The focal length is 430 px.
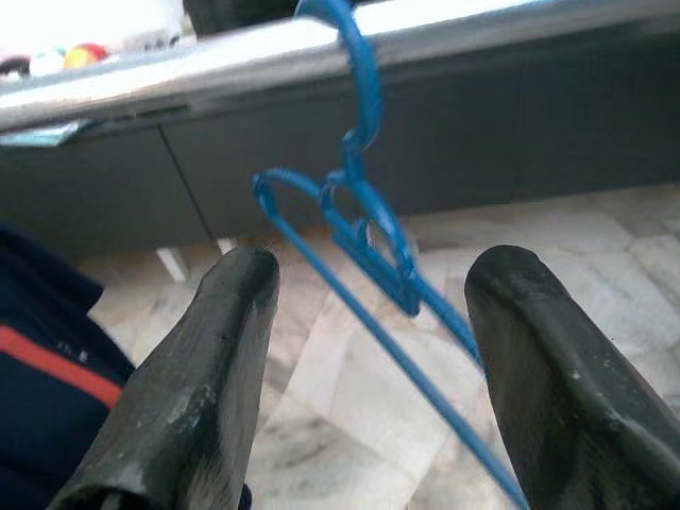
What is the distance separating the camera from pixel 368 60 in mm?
122

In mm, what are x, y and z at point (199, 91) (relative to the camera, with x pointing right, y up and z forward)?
(-44, 51, 131)

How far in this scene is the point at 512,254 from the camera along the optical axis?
0.093 m

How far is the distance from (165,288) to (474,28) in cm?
104.2

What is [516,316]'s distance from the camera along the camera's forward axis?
7.6 cm

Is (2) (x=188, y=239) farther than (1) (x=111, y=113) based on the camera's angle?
Yes

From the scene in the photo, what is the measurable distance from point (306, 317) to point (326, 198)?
2.458 feet

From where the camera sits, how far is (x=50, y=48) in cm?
86.5

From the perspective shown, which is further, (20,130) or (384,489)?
(384,489)

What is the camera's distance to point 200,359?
6.1cm

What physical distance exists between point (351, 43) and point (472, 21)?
3.5 cm

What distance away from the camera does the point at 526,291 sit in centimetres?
7.8

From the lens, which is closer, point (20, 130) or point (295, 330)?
point (20, 130)

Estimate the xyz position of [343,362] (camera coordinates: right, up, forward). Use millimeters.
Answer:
(4, -218, 861)

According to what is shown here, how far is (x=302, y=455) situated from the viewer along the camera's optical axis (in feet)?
2.473

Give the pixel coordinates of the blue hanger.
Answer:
[372,243]

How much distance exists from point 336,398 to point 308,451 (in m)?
0.106

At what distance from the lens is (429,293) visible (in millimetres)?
157
